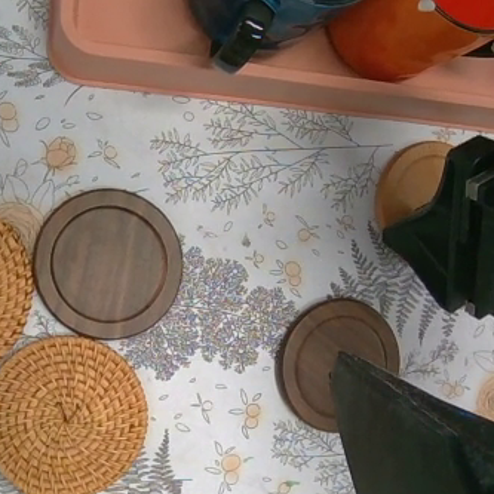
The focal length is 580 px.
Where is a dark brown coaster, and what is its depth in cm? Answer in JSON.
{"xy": [109, 254], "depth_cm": 34.8}
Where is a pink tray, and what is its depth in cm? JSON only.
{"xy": [125, 31], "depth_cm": 33.9}
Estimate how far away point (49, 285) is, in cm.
33.9
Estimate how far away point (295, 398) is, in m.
0.380
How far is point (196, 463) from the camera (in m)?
0.372
